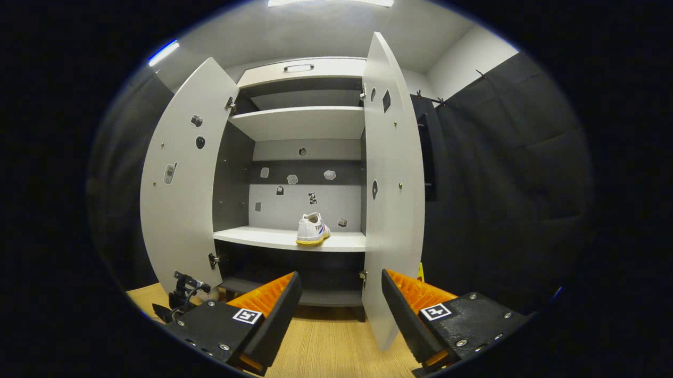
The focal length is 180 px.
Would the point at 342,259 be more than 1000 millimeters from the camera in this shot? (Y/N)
N
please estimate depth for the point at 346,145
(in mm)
about 727 millimeters
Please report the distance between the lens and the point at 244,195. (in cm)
about 64 centimeters
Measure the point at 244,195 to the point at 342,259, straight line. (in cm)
about 51 centimeters
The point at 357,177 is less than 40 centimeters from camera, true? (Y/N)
N
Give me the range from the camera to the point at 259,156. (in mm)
about 710 millimeters
